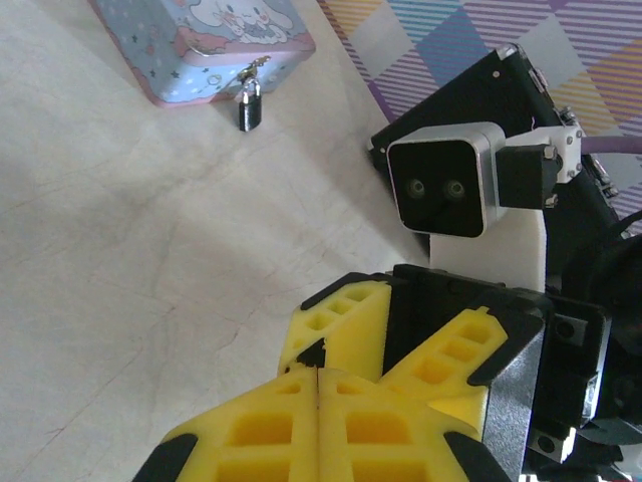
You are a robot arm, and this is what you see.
Weighing the padlock @ 249,103 against the tin @ 150,40 for camera distance, the nearer is the tin.
Weighing the spot at 364,430 against the spot at 180,164 for camera distance, the nearer is the spot at 364,430.
Weighing the spot at 538,400 against the spot at 125,364 for camera distance, the nearer is the spot at 538,400.
Weighing the spot at 387,83 against the spot at 17,279 for camera distance, the nearer is the spot at 17,279.
The distance from the tin @ 150,40 to the padlock @ 249,103 is 4.1 inches.
The distance from the camera to the spot at 181,372 comes out to 10.7 inches.
